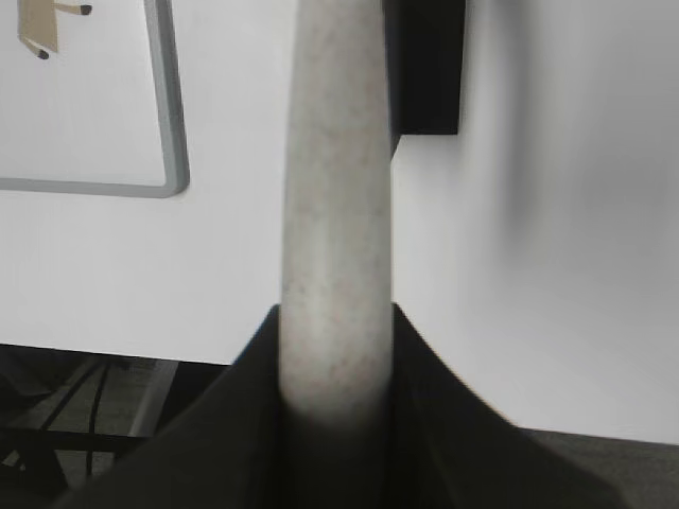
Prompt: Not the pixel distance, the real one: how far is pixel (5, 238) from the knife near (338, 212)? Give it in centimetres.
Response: Looks like 35.5 cm.

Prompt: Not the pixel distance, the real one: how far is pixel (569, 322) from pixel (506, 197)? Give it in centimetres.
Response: Looks like 8.7 cm.

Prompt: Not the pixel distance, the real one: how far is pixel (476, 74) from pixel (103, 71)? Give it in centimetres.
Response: Looks like 20.6 cm.

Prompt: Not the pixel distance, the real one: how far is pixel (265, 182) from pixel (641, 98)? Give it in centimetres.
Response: Looks like 20.4 cm.

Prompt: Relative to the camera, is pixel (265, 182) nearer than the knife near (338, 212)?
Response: no

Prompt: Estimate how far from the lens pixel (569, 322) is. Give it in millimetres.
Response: Estimated at 310 mm.

